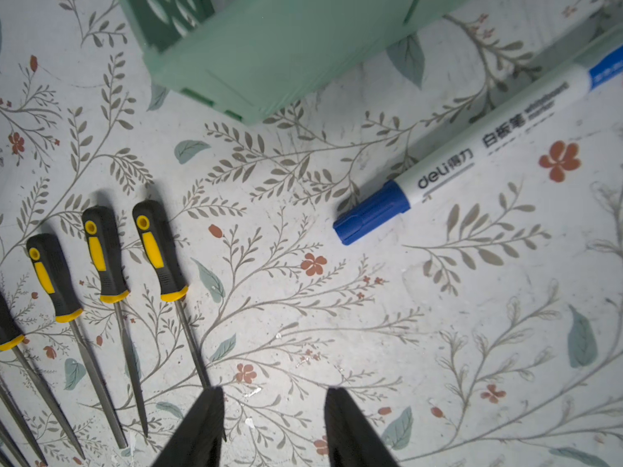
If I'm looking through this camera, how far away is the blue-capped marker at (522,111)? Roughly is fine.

About 12 cm.

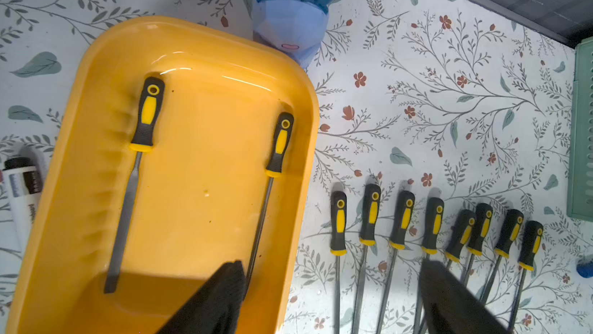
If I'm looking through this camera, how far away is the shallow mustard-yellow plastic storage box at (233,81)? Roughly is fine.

About 24 cm.

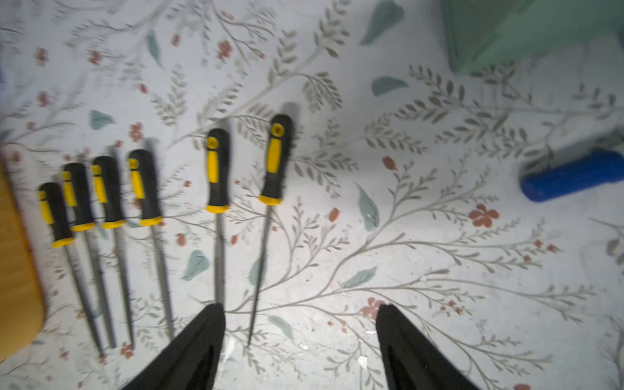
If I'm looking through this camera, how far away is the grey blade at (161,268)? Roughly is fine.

About 20 cm.

